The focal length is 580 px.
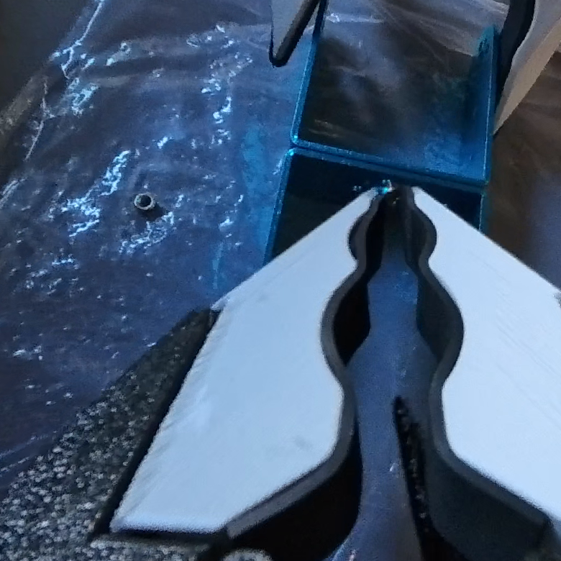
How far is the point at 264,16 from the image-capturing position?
196 millimetres

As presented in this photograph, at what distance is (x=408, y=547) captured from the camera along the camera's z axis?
0.15 meters

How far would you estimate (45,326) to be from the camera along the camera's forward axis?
0.542 feet

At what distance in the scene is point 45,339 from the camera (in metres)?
0.16

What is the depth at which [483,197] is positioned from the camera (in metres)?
0.15

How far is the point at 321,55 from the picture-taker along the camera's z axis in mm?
192

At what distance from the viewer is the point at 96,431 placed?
0.267ft

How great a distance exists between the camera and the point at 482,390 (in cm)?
7.6

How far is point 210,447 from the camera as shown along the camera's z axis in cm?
7.6
